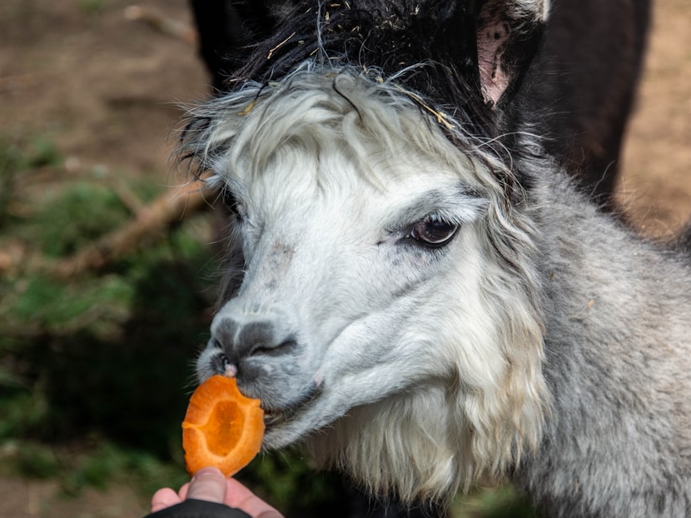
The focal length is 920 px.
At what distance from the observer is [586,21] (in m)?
4.17

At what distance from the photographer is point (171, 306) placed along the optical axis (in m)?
5.00

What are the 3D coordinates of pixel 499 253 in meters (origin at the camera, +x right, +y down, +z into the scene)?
(0.38, -0.01, 2.25)

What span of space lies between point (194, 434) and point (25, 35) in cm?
634

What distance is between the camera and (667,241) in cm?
275

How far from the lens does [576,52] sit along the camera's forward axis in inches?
161

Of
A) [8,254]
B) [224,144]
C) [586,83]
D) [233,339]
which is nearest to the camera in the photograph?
[233,339]

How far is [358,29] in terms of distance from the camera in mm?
2209

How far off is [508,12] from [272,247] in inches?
29.2

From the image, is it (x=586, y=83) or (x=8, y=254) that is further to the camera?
(x=8, y=254)

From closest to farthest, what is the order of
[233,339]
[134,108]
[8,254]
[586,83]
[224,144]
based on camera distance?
[233,339], [224,144], [586,83], [8,254], [134,108]

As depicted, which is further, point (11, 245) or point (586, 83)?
point (11, 245)

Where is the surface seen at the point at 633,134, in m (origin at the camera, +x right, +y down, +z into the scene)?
(1.91, -0.83, 6.16)

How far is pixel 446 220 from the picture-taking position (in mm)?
2165

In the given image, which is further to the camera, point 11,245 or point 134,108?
point 134,108

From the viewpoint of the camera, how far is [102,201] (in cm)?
567

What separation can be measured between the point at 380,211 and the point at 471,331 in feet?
1.25

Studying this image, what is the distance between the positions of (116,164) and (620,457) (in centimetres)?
451

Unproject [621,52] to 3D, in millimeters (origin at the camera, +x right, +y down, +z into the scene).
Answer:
(1301, -975, 4377)

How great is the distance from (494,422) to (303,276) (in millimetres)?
634

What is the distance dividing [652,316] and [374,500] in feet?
5.50

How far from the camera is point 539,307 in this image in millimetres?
2263

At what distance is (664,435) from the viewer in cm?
229
